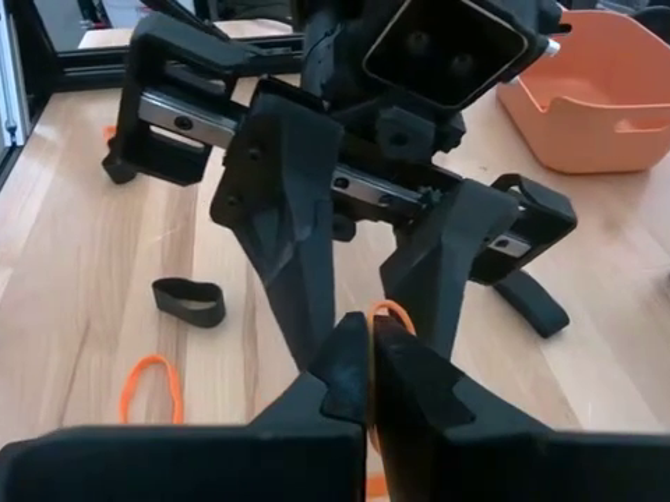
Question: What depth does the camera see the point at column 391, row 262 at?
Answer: 190 mm.

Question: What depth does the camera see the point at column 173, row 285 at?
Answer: 314 mm.

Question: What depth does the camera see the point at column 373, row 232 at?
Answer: 378 mm.

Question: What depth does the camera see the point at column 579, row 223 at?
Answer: 384 mm.

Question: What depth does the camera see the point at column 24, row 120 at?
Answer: 471 mm.

